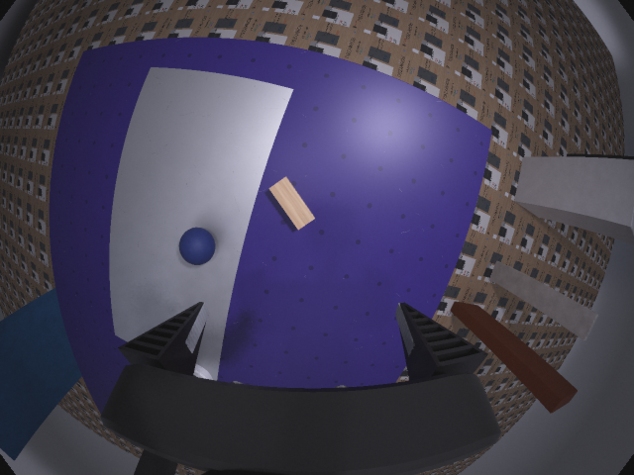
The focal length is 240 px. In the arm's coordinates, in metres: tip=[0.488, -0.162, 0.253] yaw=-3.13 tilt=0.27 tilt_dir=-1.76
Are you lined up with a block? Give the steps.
Block: at (291, 203)
Going straight down, the gripper lands at: (301, 226)
Offset right in the picture ~ -0.014 m
Offset up in the picture ~ 0.038 m
Picture right, in the arm's axes = (cos(yaw), sin(yaw)) = (cos(-3.13), sin(-3.13)) = (-1.000, -0.012)
Picture up, in the arm's axes = (-sin(yaw), cos(yaw)) = (0.012, -1.000)
Move = offset right * picture right + offset up * picture up = -0.014 * (-1.000, -0.012) + 0.038 * (0.012, -1.000) = (0.014, -0.038) m
Target = tip + move = (0.488, -0.162) + (0.014, -0.038) = (0.502, -0.200) m
Length of the move = sqrt(0.014**2 + (-0.038)**2) = 0.040 m
Lined up (within 0.02 m)? 0.040 >= 0.02, so no
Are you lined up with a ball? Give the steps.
Ball: at (197, 245)
Going straight down, the gripper lands at: (301, 226)
Offset right in the picture ~ -0.145 m
Offset up in the picture ~ -0.012 m
Picture right, in the arm's axes = (cos(yaw), sin(yaw)) = (cos(-3.13), sin(-3.13)) = (-1.000, -0.012)
Picture up, in the arm's axes = (-sin(yaw), cos(yaw)) = (0.012, -1.000)
Move = offset right * picture right + offset up * picture up = -0.145 * (-1.000, -0.012) + (-0.012) * (0.012, -1.000) = (0.145, 0.014) m
Target = tip + move = (0.488, -0.162) + (0.145, 0.014) = (0.633, -0.148) m
Length of the move = sqrt(0.145**2 + 0.014**2) = 0.146 m
Lined up (within 0.02 m)? 0.146 >= 0.02, so no
